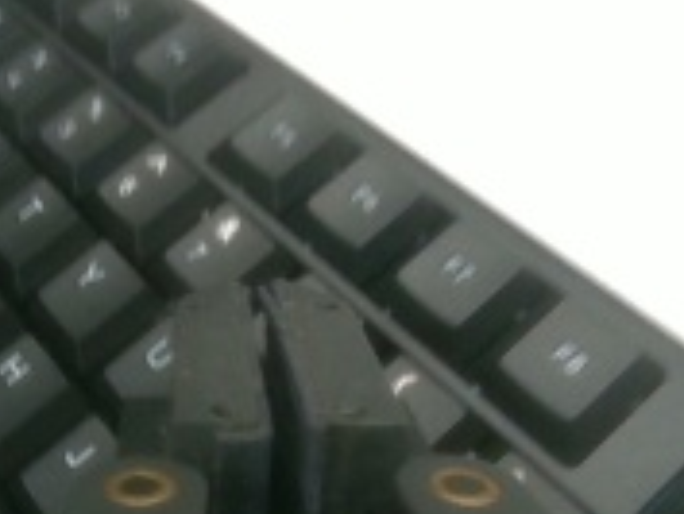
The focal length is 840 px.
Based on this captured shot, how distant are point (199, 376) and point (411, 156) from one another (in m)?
0.07

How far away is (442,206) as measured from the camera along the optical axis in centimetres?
13.3

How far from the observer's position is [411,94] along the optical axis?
175 mm

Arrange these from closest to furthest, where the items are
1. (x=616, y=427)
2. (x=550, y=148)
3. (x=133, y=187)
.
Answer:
(x=616, y=427) → (x=133, y=187) → (x=550, y=148)

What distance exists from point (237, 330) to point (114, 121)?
71 mm

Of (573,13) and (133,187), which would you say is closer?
(133,187)

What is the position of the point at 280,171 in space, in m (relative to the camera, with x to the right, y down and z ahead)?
(-0.010, -0.014, 0.137)

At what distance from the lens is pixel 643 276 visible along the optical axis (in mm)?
151

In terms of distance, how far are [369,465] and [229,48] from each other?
10.1 cm

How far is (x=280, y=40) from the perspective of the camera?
0.18 metres

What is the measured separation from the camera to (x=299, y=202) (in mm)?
137

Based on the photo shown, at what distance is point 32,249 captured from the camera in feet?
0.43

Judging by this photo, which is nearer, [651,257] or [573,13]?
[651,257]

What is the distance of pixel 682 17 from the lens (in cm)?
18.3

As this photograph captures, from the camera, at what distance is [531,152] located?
166 mm

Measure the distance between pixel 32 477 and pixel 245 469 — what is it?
0.05 metres

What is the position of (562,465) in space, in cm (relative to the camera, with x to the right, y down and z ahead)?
(2.7, 2.7, 11.4)

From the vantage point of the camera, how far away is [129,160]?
0.14 metres

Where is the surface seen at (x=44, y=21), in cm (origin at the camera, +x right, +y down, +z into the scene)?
(-6.1, -4.9, 16.6)

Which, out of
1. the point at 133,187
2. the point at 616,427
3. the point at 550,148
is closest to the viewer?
the point at 616,427

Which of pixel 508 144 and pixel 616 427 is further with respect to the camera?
pixel 508 144

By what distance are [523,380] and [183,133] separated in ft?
0.23

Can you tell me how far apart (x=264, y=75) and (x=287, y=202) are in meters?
0.03
